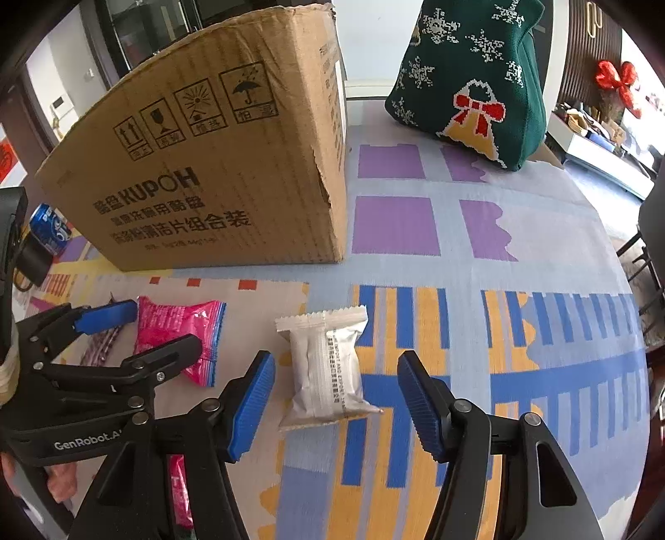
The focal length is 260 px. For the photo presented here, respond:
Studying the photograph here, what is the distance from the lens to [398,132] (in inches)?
9.99

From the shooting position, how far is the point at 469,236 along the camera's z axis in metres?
0.170

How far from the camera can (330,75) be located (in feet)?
0.329

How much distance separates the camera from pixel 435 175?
0.680ft

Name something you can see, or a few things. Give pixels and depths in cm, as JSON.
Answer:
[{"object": "desk", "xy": [519, 257], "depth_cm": 15.5}, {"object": "white packet", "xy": [324, 365], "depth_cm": 11.3}]

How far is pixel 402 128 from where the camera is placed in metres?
0.259

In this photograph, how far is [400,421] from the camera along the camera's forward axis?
11.8cm

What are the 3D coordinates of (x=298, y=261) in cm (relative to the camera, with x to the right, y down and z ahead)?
(-2.5, -1.6, 16.6)

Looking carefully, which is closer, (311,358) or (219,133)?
(219,133)

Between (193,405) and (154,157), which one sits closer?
(154,157)

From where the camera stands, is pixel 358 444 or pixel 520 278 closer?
pixel 358 444

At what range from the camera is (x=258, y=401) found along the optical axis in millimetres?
92

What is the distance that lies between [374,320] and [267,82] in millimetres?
131

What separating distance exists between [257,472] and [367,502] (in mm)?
62

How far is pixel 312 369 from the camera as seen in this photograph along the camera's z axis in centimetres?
11.2

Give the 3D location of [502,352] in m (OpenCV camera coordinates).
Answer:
(0.099, 0.039, 0.126)

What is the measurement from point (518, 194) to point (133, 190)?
30.2cm

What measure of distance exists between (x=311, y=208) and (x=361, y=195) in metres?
0.095
